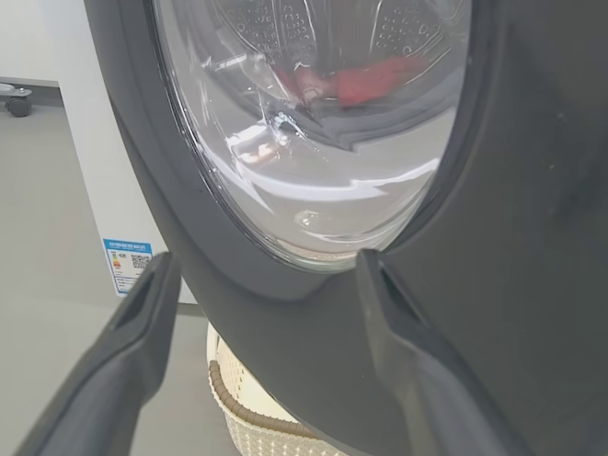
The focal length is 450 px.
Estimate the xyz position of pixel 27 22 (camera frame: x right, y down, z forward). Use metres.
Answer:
(-0.563, -0.422, 0.846)

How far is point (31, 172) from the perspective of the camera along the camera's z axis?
0.788 metres

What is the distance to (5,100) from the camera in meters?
0.939

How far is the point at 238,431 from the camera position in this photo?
0.390 meters

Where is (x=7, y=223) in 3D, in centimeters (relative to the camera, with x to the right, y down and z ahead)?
(-47.6, -0.6, 68.1)

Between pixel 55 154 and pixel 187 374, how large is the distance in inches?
22.03

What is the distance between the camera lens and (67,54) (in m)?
0.402

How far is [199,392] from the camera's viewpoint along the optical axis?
51.8 centimetres

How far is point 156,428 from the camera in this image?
18.87 inches

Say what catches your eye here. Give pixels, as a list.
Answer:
- blue label (129, 264)

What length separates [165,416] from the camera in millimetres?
491

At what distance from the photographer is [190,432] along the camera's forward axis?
18.97 inches
